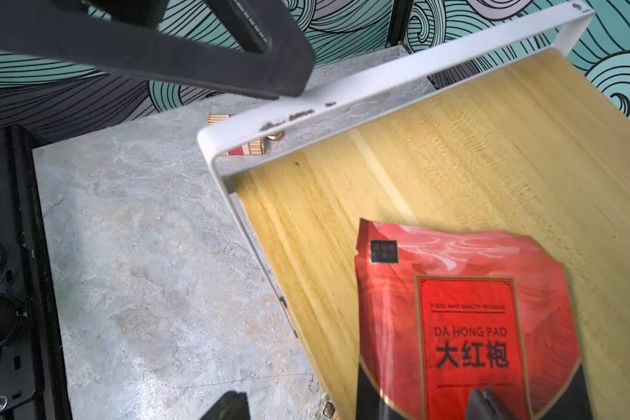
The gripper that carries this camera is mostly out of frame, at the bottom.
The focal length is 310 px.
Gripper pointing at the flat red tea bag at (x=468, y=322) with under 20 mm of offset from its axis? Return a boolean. False
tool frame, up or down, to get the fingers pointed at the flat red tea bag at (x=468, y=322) Up
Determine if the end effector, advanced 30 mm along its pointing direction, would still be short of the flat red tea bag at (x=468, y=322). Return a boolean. False
